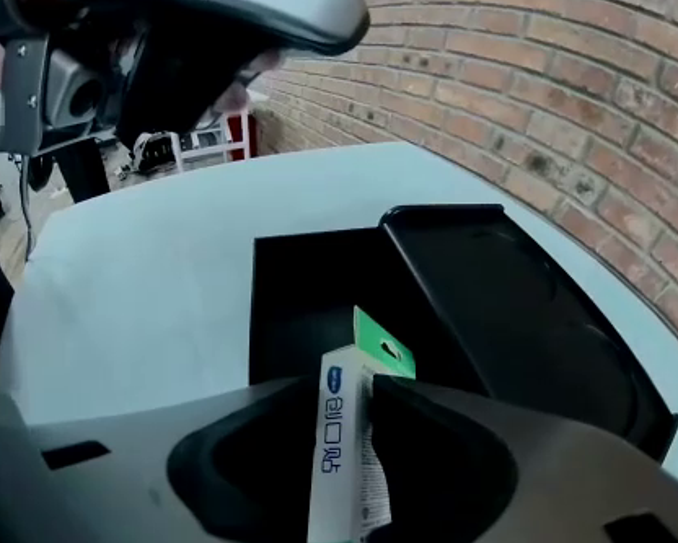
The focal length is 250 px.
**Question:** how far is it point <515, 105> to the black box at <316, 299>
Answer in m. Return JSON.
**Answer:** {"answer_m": 0.504}

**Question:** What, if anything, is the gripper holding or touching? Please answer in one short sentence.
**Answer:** The gripper is holding a slim white carton with a green end flap.

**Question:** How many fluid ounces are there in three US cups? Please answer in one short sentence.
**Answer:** Three US cups contain 24 US fluid ounces.

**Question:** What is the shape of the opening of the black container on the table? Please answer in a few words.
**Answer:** Roughly rectangular.

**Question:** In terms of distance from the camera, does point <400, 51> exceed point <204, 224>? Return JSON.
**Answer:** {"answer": true}

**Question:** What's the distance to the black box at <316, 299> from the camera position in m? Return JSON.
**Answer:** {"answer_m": 0.225}

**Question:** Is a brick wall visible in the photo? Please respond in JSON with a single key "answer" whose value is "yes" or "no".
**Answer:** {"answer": "yes"}

